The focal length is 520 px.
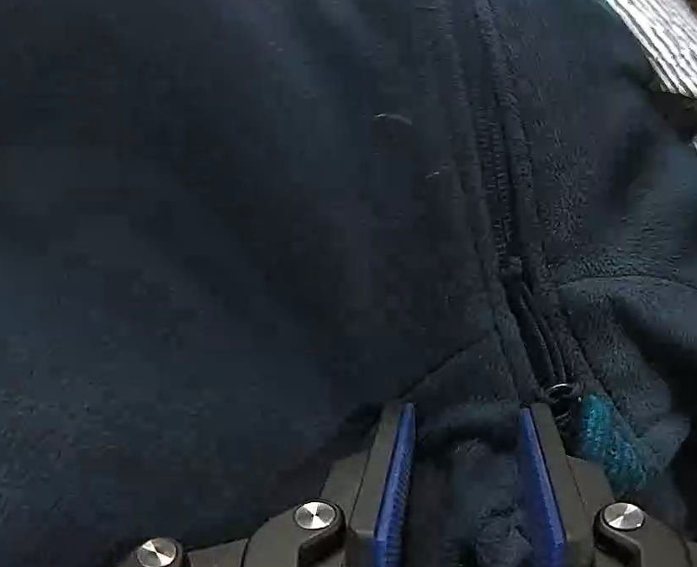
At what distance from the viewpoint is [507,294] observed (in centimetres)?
13.0

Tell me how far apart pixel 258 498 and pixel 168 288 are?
4.6cm

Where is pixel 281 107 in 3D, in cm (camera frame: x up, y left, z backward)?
(3.9, 1.6, -11.0)

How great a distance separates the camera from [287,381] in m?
0.108

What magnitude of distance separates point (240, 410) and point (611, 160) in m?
0.131

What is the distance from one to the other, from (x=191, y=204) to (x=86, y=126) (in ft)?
0.100

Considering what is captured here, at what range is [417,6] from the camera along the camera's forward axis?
0.124 metres

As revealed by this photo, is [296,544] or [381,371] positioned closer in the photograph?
[296,544]

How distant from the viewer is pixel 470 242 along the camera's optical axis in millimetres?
124

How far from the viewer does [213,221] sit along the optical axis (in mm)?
109

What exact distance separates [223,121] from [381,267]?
0.049m

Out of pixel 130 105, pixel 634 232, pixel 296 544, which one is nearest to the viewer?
pixel 296 544

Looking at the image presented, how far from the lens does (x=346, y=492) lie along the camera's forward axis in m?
0.085

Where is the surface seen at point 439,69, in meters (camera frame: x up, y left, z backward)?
(0.056, -0.022, -0.125)

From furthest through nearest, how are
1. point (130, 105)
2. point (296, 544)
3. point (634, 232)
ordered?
point (634, 232)
point (130, 105)
point (296, 544)

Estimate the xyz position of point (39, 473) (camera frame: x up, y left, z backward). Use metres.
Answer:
(-0.034, 0.059, -0.078)

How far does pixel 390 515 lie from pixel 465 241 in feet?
0.230

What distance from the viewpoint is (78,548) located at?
0.250 ft

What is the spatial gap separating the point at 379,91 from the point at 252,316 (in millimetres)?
62

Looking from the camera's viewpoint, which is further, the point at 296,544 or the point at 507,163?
the point at 507,163

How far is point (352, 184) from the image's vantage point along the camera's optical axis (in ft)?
0.383

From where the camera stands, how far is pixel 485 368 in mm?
122

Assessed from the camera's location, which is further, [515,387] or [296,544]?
[515,387]
